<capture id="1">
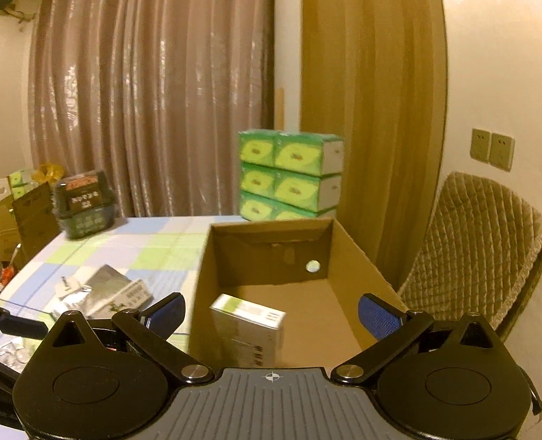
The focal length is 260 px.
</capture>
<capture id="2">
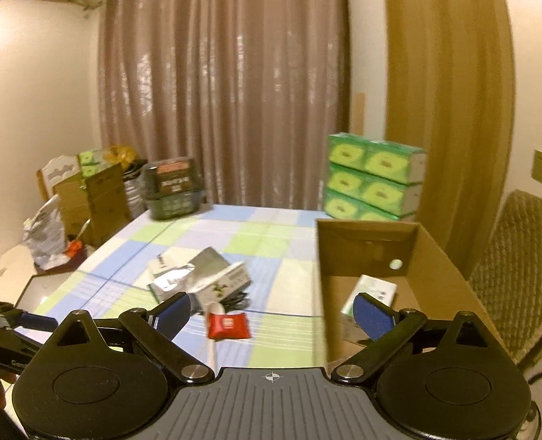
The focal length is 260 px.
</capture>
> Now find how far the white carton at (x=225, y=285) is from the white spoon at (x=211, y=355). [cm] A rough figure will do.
14 centimetres
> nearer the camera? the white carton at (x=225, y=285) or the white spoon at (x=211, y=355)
the white spoon
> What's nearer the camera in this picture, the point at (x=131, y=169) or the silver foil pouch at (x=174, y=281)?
the silver foil pouch at (x=174, y=281)
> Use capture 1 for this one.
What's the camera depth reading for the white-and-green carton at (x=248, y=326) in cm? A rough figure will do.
24 centimetres
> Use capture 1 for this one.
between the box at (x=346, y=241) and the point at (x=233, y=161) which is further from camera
the point at (x=233, y=161)
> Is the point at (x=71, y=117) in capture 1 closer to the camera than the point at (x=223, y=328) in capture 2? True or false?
false
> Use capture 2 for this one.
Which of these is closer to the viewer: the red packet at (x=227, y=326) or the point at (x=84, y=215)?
the red packet at (x=227, y=326)
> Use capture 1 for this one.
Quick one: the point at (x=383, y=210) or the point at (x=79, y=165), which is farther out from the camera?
the point at (x=79, y=165)
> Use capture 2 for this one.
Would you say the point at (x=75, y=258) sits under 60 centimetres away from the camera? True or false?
false
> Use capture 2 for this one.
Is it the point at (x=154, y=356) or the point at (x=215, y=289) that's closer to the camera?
the point at (x=154, y=356)
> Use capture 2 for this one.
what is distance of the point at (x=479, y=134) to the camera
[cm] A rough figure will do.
63 centimetres
